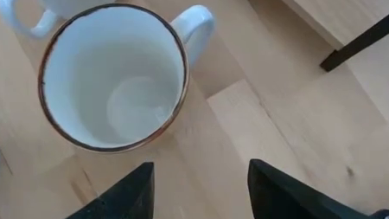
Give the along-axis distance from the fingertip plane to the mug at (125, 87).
about 7.5 in
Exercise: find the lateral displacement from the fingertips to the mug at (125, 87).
left by 2.4 in
